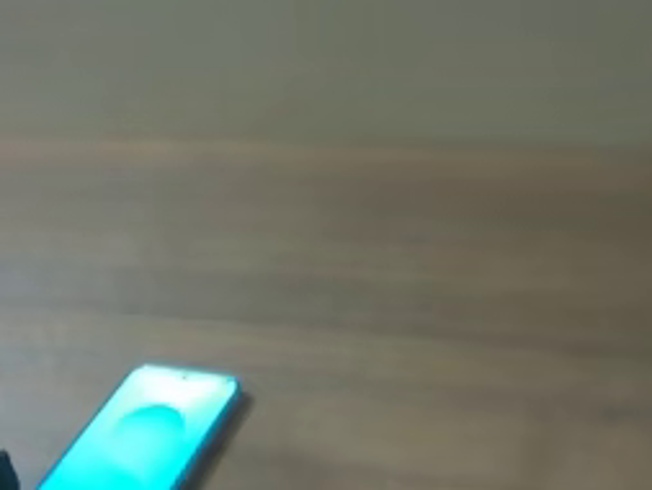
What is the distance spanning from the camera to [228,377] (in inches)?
18.90

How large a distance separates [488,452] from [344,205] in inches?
10.22

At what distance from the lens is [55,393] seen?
0.491 metres

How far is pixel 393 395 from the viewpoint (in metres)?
0.449

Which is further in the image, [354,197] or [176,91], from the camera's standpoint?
[176,91]

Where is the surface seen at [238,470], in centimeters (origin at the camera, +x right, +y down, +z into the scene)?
(-4.1, 10.9, 42.1)

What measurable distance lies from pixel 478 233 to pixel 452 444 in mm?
191

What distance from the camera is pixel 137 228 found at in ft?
2.089

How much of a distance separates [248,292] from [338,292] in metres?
0.059

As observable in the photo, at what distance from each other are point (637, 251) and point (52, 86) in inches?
20.75

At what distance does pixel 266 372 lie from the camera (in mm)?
478

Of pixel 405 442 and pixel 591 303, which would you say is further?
pixel 591 303

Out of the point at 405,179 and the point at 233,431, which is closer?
the point at 233,431

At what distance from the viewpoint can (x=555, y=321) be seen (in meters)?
0.479

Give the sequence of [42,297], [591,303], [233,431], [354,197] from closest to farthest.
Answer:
[233,431]
[591,303]
[42,297]
[354,197]

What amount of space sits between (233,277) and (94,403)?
12.5cm

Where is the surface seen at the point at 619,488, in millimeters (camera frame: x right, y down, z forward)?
(135, 111, 374)

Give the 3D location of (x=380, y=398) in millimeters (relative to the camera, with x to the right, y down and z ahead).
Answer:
(30, 81, 448)

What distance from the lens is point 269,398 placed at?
0.462 meters

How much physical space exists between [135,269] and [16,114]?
0.295m

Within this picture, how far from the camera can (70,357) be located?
1.694 feet

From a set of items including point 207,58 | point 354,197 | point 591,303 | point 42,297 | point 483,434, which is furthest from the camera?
point 207,58

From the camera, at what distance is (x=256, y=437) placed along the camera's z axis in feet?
1.441
